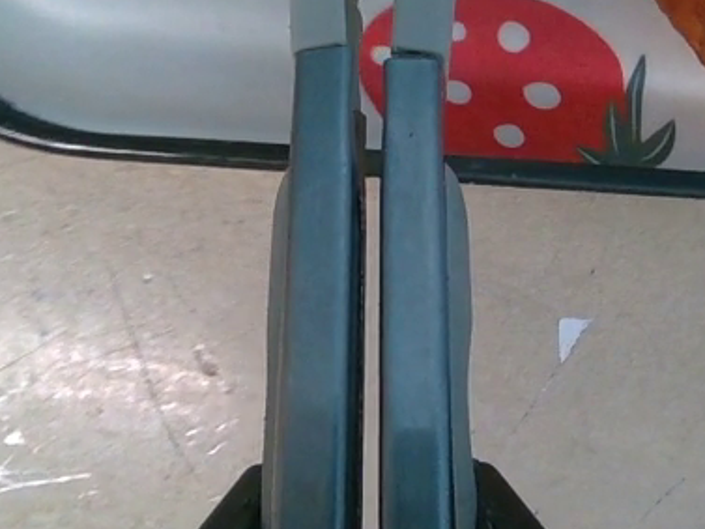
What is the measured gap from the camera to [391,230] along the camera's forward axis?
0.079 metres

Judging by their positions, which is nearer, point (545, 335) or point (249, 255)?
point (249, 255)

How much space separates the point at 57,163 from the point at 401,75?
10.0 cm

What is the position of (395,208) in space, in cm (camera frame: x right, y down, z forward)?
(0.5, -0.6, 7.9)

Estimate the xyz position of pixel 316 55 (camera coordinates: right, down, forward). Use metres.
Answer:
(-0.004, -0.024, 0.083)

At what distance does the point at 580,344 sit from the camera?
0.674 feet

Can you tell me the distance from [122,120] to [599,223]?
4.78 inches

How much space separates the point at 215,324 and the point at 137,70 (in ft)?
0.204

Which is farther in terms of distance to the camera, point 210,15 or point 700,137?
point 700,137

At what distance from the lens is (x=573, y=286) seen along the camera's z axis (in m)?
0.198

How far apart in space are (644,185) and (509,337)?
53 millimetres

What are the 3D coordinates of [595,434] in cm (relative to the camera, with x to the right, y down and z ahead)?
(7.3, 5.1, 21.9)

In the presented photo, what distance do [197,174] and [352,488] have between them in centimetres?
10.5

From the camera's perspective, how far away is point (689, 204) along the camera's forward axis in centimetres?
19.7

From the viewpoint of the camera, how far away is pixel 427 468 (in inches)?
2.90

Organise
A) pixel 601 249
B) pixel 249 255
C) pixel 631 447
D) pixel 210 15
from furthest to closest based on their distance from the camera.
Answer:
pixel 631 447, pixel 601 249, pixel 249 255, pixel 210 15

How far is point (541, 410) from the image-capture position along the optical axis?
21.1cm

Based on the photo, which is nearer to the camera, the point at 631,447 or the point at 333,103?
the point at 333,103

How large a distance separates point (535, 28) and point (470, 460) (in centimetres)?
11.8

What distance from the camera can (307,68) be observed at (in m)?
0.082

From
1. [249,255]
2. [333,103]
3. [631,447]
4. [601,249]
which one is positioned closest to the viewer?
[333,103]

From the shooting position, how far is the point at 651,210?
0.195 m

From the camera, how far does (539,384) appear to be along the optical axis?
0.680 ft
